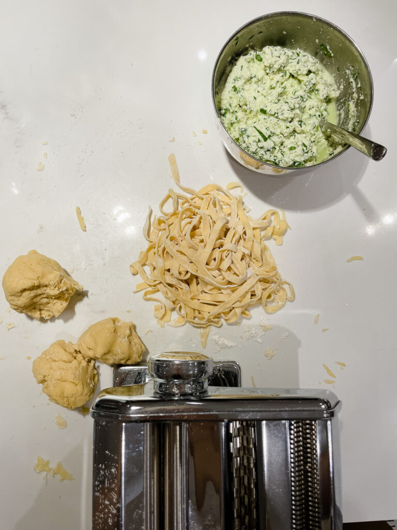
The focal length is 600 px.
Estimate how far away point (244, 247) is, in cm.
59.3
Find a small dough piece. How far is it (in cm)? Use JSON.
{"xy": [65, 374], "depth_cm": 55.6}
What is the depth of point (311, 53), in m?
0.59
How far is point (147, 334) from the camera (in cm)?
59.8
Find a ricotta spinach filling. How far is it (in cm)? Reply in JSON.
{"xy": [280, 106], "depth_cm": 55.3}
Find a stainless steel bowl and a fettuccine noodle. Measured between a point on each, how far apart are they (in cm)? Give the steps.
Stainless steel bowl: at (311, 44), depth ≈ 58.4 cm
Fettuccine noodle: at (211, 258), depth ≈ 59.1 cm
Difference in the image plane ≈ 23.0 cm
Depth difference = 59.1 - 58.4 = 0.7 cm
Straight-line distance = √(difference in the image plane² + depth difference²) = √(23.0² + 0.7²) = 23.0 cm
